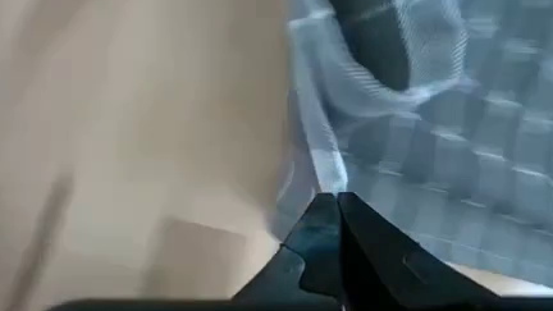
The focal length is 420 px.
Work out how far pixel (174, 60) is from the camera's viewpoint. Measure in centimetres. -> 19.3 centimetres
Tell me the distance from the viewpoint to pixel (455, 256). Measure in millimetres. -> 236 millimetres
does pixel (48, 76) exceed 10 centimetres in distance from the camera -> Yep
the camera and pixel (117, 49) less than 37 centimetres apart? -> Yep
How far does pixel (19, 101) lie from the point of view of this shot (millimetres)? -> 180 millimetres
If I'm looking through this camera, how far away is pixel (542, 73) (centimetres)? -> 23.7 centimetres
